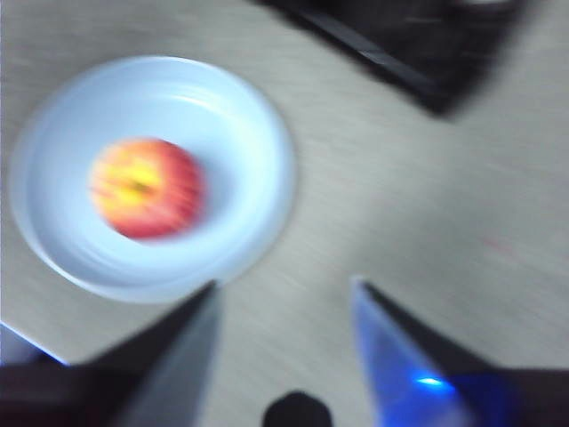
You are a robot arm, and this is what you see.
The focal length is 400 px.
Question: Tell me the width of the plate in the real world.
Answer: 226 millimeters

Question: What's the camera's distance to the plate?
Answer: 350 millimeters

